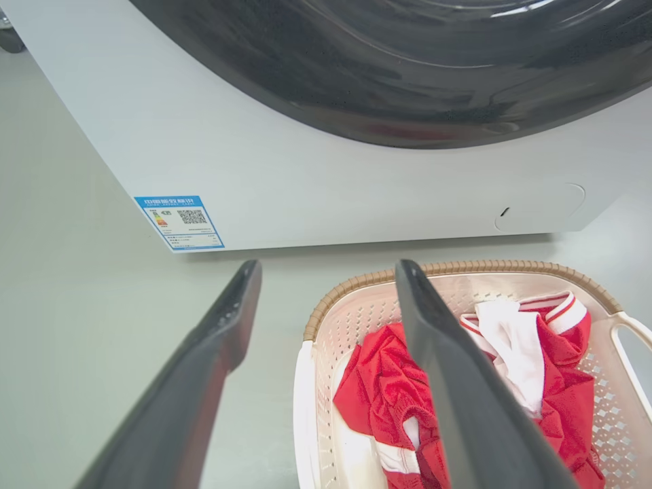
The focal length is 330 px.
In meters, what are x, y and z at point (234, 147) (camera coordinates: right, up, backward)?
(-0.081, 0.087, -0.300)

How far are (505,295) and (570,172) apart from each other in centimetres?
13.8

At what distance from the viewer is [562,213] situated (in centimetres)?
38.7

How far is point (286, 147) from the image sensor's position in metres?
0.298

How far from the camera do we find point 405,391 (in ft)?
1.010

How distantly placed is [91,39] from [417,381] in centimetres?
37.1

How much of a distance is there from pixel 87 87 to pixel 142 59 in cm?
5.8

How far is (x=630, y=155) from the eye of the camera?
30.2 cm

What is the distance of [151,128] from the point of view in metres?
0.281

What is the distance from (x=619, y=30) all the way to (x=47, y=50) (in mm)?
376

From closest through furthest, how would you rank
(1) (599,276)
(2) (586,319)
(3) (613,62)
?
(3) (613,62) → (2) (586,319) → (1) (599,276)

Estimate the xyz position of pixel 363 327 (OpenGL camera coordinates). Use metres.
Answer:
(0.040, -0.087, -0.345)

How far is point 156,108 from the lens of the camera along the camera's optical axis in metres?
0.265

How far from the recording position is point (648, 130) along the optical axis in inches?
10.81

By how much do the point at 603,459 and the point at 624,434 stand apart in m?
0.029

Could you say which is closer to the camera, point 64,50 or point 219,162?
point 64,50

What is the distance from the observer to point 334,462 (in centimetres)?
29.6

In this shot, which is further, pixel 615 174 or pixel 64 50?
pixel 615 174

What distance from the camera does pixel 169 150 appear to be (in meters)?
0.304

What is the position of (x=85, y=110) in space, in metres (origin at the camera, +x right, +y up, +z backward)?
(-0.195, 0.109, -0.266)

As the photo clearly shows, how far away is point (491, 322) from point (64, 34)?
1.341 feet

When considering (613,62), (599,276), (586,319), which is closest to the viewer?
(613,62)
